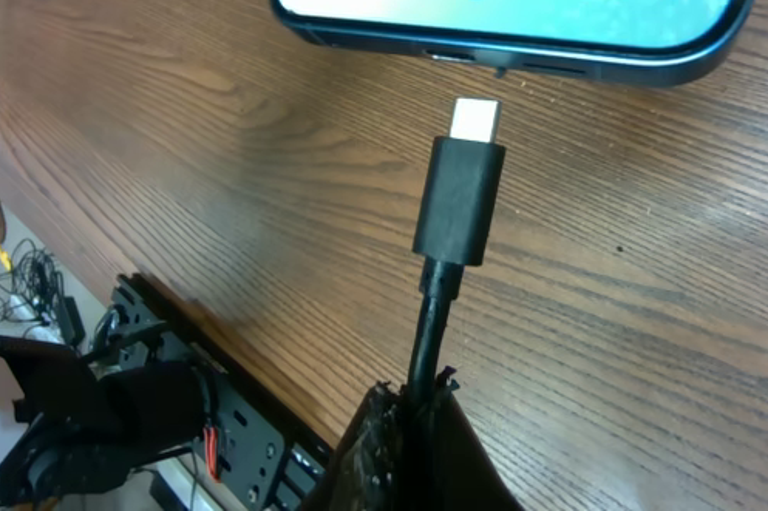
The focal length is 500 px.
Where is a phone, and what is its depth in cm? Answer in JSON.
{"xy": [601, 17], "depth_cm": 6.5}
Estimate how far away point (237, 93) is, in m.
0.412
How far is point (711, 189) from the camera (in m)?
0.237
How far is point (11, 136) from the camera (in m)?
0.633
